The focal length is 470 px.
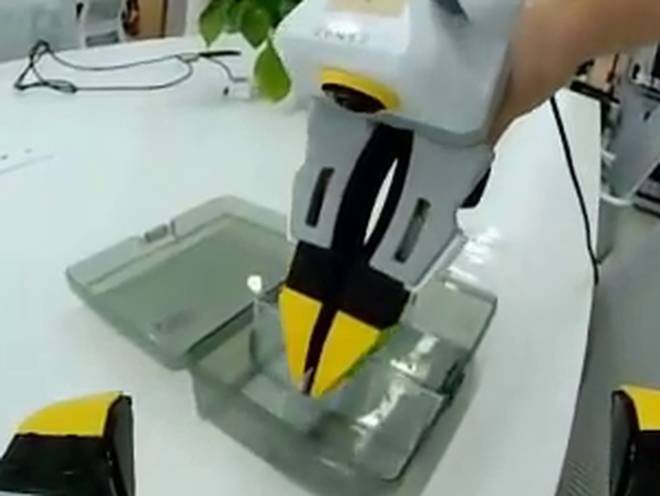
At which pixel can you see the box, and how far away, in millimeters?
(299,453), 184 millimeters

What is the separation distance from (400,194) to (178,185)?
1.047 feet

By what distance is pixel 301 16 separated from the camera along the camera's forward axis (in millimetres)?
127

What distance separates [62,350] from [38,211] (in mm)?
180

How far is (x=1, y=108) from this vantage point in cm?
56.6

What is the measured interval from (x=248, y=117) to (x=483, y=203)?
1.178 feet

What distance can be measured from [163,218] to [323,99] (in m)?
0.256

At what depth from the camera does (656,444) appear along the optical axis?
7.3 centimetres

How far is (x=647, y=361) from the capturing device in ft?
0.834

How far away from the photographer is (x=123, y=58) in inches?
35.71

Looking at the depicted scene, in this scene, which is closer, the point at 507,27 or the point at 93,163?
the point at 507,27

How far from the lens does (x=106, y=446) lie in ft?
0.250

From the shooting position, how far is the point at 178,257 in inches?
12.20

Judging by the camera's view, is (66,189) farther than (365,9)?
Yes

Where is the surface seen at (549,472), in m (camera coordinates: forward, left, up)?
(0.217, -0.119, -0.131)

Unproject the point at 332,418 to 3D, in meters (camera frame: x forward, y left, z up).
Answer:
(0.244, 0.000, -0.094)

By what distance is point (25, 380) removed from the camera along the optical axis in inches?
8.65

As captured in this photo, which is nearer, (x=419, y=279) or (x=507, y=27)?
(x=507, y=27)
